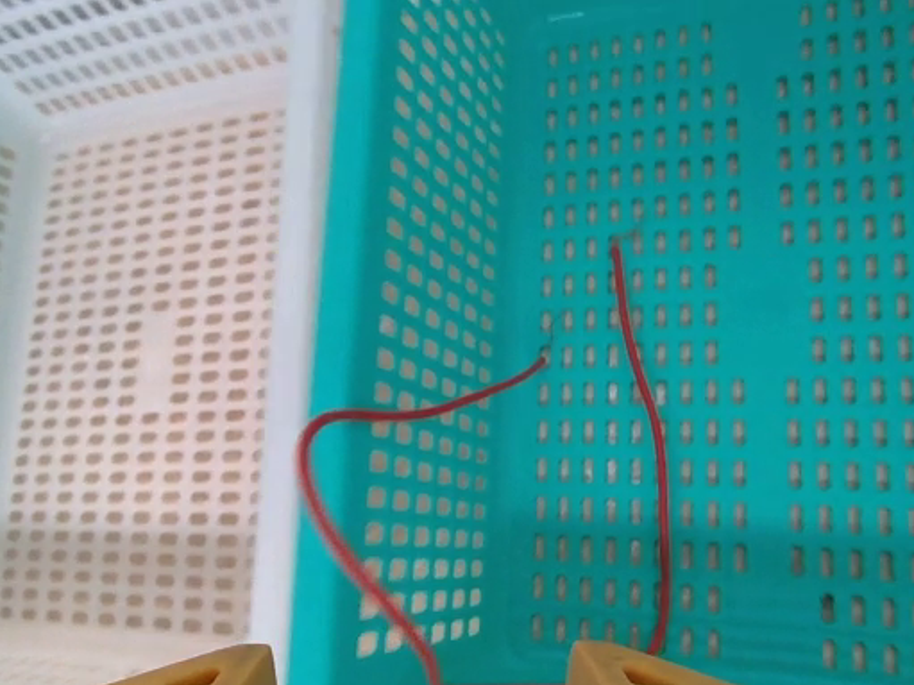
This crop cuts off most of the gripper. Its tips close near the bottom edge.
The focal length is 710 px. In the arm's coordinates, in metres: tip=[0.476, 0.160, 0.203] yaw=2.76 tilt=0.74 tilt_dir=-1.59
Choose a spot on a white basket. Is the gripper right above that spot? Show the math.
White basket: at (67, 158)
Where the gripper would land: (575, 612)
Offset right in the picture ≈ -0.264 m
Offset up in the picture ≈ 0.237 m
Picture right, in the arm's axes = (cos(yaw), sin(yaw)) = (cos(2.76), sin(2.76)) = (-0.928, 0.372)
Picture up, in the arm's axes = (-sin(yaw), cos(yaw)) = (-0.372, -0.928)
Move = offset right × picture right + offset up × picture up = -0.264 × (-0.928, 0.372) + 0.237 × (-0.372, -0.928) = (0.157, -0.318) m
Target = tip + move = (0.476, 0.160) + (0.157, -0.318) = (0.633, -0.158) m
Length of the move = √(0.157² + (-0.318)²) = 0.355 m
Lined up (within 0.02 m)? 0.355 ≥ 0.02, so no
